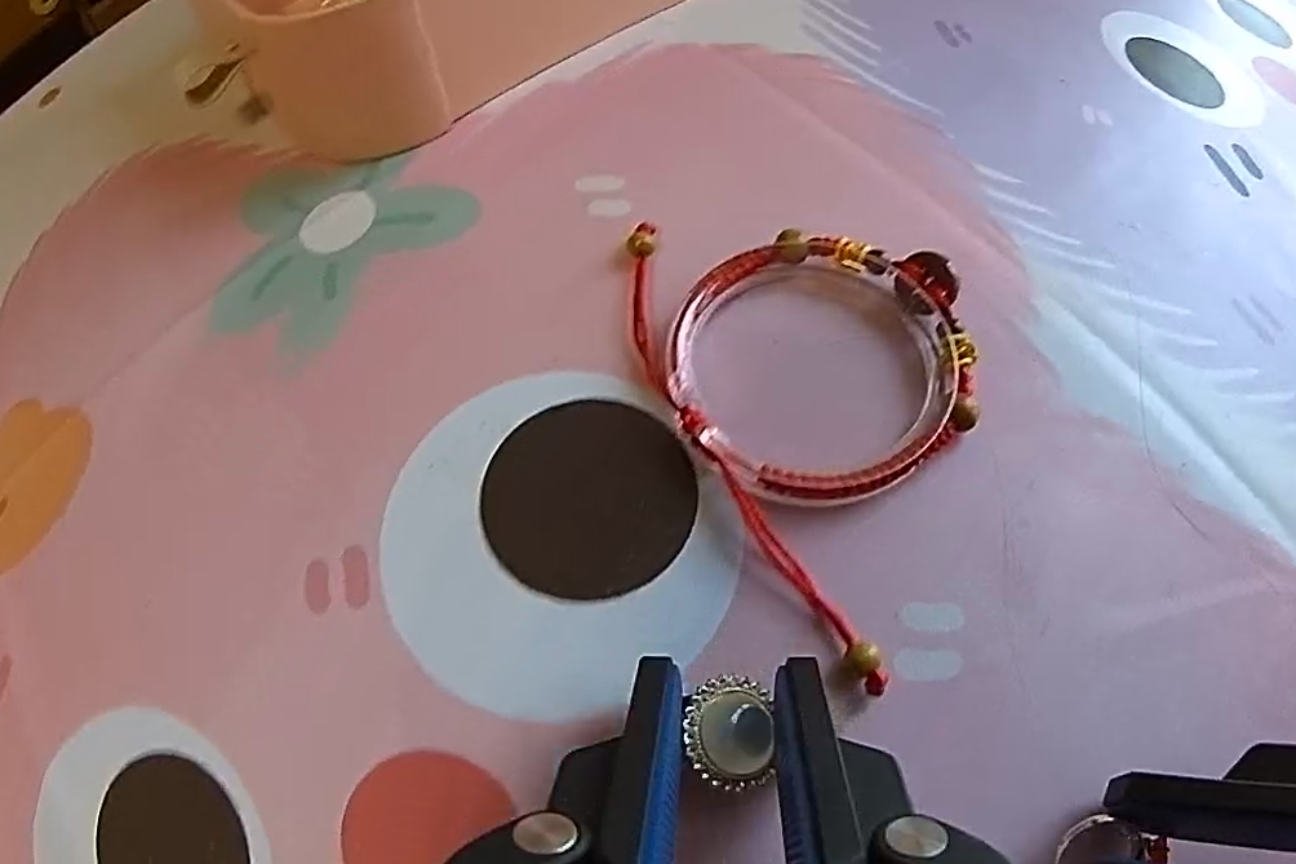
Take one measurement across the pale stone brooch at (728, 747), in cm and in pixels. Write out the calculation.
Physical span: about 1.9 cm
Edge pixels: (728, 674), (728, 788)
Span in the image = 788 - 674 = 114 px
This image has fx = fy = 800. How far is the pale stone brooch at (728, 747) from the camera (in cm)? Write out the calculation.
Depth = focal length * physical span / span in the image = 800 * 1.9 / 114 = 13.3 cm
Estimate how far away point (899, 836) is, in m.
0.078
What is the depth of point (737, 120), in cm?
19.2
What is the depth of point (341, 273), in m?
0.171
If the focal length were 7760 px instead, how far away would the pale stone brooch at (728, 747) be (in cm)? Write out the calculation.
Depth = focal length * physical span / span in the image = 7760 * 1.9 / 114 = 129.3 cm
